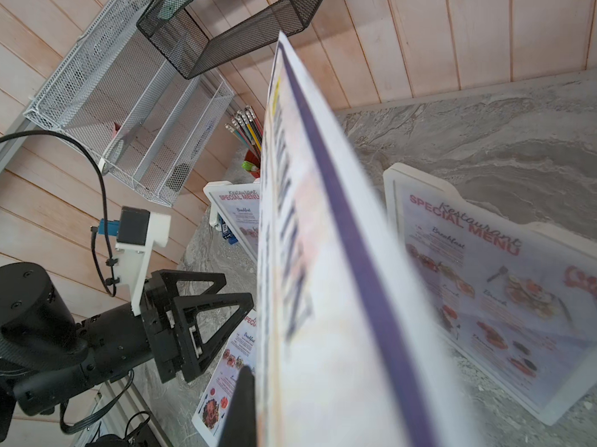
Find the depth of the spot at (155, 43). 54.1 cm
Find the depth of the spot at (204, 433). 48.0 cm
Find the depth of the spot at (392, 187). 27.8 cm
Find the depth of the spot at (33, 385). 20.3 cm
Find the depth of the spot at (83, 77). 47.6 cm
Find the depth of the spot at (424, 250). 29.7 cm
